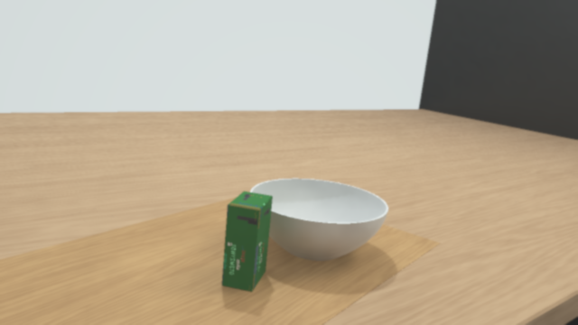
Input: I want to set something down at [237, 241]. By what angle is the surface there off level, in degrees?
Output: 90
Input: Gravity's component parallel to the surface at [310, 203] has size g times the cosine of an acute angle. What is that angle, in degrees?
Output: 35
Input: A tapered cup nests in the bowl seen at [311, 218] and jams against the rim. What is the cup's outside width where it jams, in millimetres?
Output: 121
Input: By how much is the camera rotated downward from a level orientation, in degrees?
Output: 14
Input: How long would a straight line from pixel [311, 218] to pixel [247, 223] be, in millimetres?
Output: 149
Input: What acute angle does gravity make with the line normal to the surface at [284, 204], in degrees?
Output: 55
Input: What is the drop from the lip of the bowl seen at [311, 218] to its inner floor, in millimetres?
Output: 45
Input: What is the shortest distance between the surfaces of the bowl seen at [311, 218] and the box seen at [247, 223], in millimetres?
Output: 8
